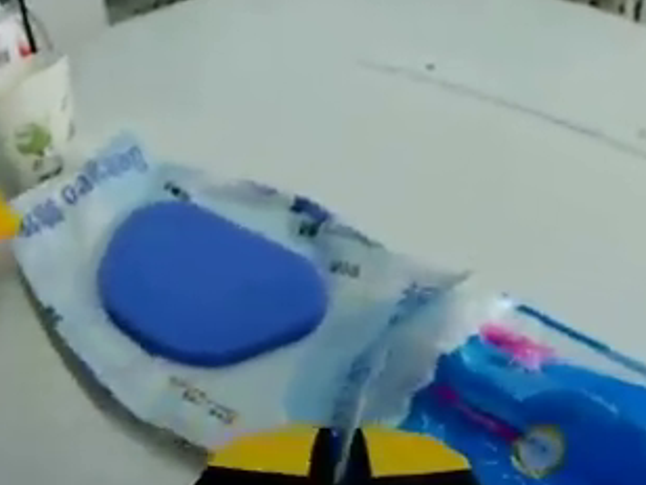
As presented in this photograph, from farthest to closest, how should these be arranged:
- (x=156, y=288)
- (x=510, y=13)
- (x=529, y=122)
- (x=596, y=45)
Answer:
(x=510, y=13)
(x=596, y=45)
(x=529, y=122)
(x=156, y=288)

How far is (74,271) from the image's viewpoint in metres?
0.186

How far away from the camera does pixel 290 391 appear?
145 millimetres

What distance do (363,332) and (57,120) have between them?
21.4cm

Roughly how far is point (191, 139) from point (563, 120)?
0.280 meters

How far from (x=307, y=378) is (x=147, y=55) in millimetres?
444

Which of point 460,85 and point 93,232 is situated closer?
point 93,232

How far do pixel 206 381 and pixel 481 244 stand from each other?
5.50 inches

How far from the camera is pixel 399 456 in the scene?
0.090 metres

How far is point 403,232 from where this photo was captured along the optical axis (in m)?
0.216

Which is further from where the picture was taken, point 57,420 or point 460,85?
point 460,85

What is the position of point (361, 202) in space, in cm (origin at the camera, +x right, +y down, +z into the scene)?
(2.1, -2.1, 23.4)

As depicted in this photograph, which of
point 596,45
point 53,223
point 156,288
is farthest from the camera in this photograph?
point 596,45

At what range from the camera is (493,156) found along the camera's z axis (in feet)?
0.866

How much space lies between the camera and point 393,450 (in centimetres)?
9.3

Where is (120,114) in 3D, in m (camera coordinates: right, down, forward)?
(-0.170, -0.104, 0.333)

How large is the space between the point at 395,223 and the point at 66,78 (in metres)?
0.211

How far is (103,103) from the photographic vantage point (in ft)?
1.164

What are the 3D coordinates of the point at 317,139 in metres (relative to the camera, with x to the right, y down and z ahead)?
(-0.003, -0.067, 0.285)

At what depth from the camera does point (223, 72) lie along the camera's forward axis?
38.5 cm

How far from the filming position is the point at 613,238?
0.670ft

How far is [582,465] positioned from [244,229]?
16.9 cm

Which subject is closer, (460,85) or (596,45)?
(460,85)
